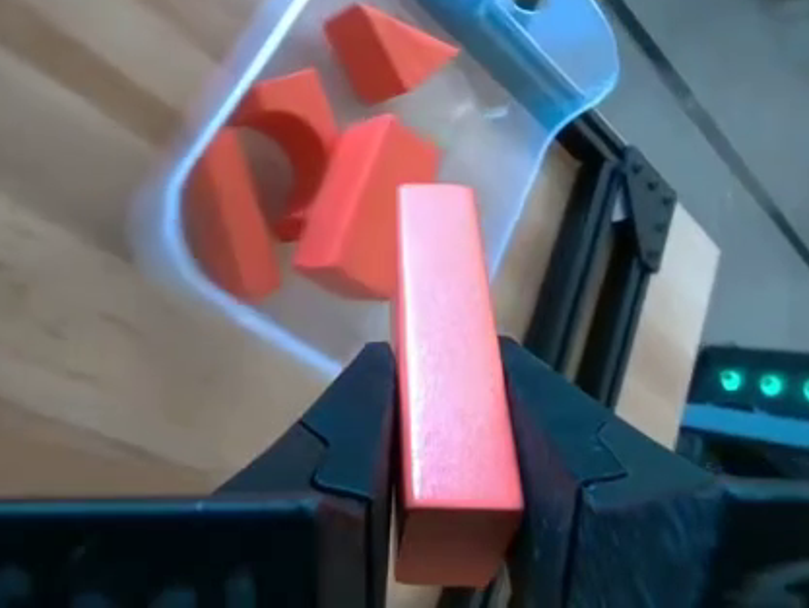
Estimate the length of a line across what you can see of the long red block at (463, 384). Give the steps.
Real size: about 1.5 cm
Edges: (397, 386), (506, 383)
Size in the image = sqrt((506 - 397)^2 + (386 - 383)^2) = 109 px
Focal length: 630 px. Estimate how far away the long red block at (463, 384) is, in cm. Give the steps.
Depth = focal length * real size / size in the image = 630 * 1.5 / 109 = 8.7 cm
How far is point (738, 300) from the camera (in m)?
2.420
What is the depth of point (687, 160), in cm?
222.7
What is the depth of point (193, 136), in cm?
24.5
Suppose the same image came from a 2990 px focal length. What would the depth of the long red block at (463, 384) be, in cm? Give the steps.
Depth = focal length * real size / size in the image = 2990 * 1.5 / 109 = 41.1 cm
